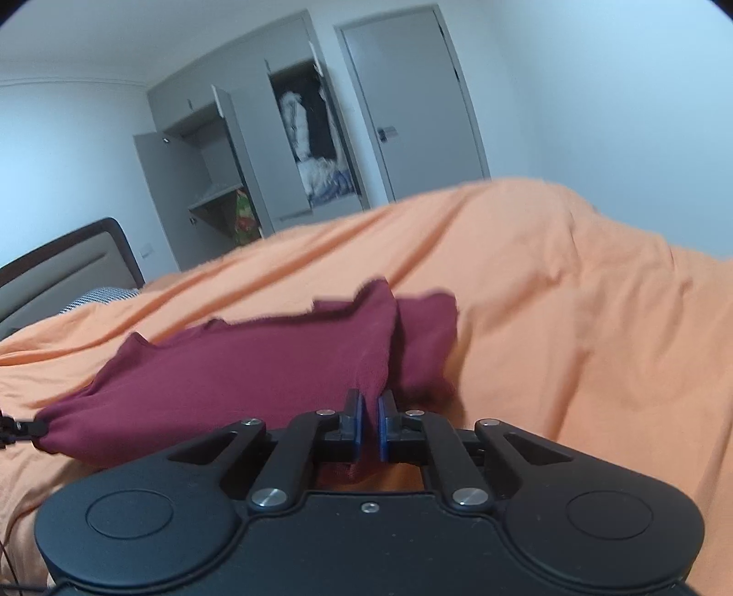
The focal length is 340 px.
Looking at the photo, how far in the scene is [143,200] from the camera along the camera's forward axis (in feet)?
7.799

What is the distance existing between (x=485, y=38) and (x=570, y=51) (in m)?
1.219

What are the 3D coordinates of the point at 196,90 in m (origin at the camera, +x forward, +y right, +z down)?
(2.371, -1.621, -2.059)

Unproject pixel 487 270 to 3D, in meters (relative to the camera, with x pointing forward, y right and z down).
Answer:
(0.374, 0.132, -0.049)

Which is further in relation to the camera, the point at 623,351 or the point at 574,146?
the point at 574,146

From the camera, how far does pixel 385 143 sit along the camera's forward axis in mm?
2604

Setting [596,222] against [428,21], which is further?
[428,21]

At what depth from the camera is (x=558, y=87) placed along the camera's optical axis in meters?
1.532

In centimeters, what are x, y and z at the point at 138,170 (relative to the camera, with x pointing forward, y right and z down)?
(231.0, -205.2, -125.3)

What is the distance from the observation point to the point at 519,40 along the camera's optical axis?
1.665 meters

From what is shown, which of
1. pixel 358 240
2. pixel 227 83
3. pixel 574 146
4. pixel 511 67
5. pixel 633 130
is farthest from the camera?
pixel 227 83

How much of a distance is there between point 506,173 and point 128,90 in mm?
3613

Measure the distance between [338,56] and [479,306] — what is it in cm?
290.6

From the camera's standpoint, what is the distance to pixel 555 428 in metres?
0.166

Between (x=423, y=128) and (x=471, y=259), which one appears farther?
(x=423, y=128)

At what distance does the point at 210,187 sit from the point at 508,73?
10.394 ft

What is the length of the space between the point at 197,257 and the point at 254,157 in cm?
112.6

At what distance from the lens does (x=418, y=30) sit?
2.096 metres

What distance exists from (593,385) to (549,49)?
7.330ft

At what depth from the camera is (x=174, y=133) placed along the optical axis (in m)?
2.739

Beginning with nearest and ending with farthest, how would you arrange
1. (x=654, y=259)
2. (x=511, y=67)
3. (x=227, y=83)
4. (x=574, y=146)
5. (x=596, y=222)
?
1. (x=654, y=259)
2. (x=596, y=222)
3. (x=574, y=146)
4. (x=511, y=67)
5. (x=227, y=83)

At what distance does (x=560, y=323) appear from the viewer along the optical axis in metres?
0.247

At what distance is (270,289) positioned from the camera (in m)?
0.586
